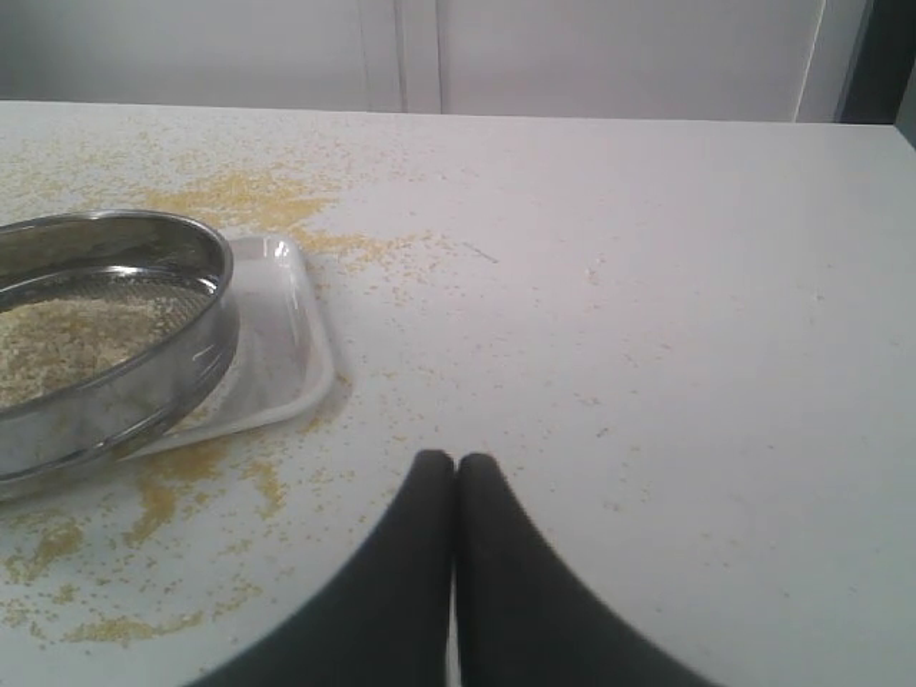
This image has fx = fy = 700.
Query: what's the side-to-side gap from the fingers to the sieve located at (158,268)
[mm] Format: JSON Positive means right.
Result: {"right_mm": -185}
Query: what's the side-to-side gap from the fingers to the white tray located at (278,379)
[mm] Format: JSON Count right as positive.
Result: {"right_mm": -95}
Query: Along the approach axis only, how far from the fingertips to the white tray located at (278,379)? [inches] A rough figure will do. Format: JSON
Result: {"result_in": 10}
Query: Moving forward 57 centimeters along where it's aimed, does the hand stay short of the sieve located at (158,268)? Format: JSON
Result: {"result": false}
